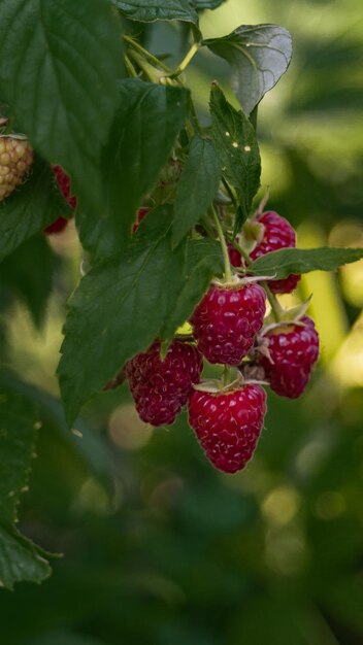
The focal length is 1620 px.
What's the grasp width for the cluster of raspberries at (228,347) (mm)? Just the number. 58
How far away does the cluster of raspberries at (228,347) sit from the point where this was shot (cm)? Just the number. 39.9
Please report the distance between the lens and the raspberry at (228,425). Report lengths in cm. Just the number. 42.7
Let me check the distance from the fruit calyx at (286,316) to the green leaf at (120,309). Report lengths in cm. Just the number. 8.3
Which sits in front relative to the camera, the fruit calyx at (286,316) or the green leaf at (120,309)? green leaf
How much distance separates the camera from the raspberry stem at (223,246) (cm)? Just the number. 39.7
